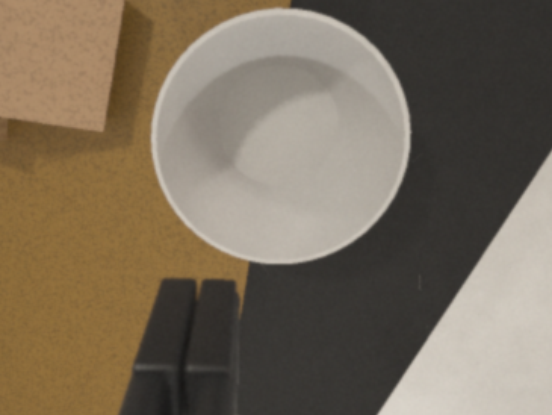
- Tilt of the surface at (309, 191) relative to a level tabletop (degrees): 60
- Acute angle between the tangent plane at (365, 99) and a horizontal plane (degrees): 66
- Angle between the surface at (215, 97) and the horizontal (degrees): 59
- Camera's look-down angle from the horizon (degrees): 68
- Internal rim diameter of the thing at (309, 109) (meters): 0.114
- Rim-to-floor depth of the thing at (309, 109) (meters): 0.056
